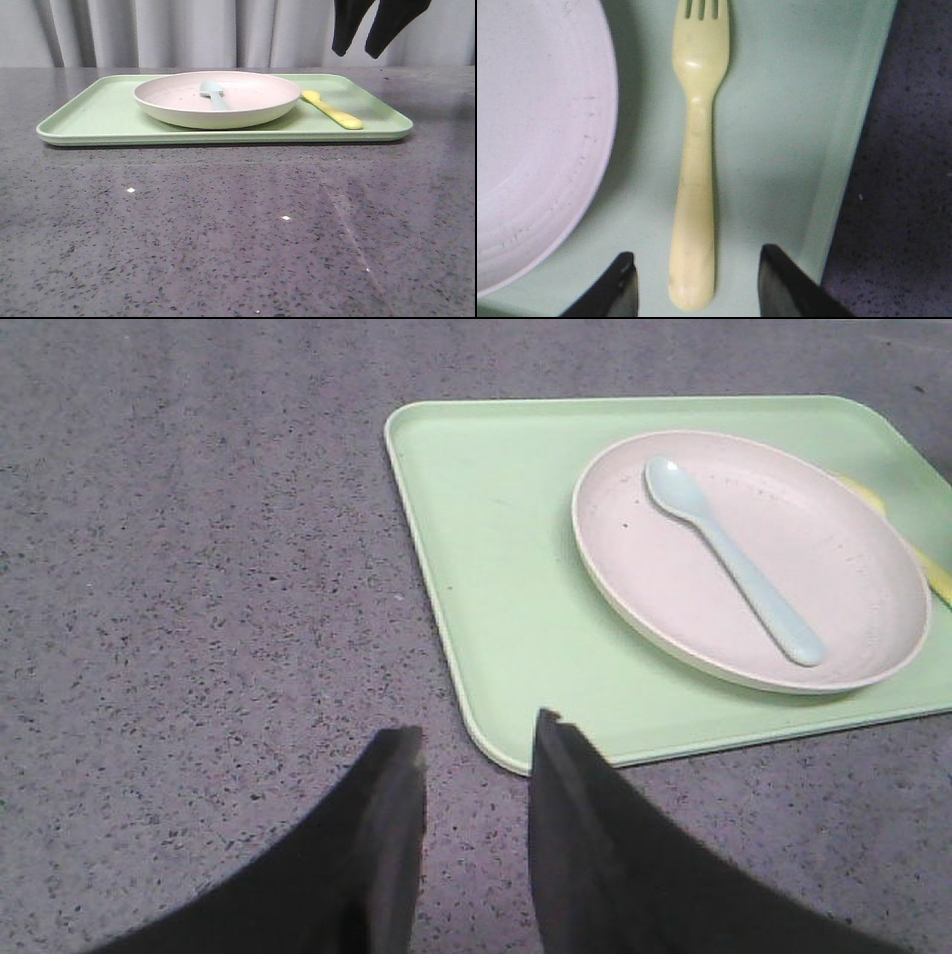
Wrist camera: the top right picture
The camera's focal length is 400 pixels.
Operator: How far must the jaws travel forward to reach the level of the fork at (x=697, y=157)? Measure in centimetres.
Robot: 8 centimetres more.
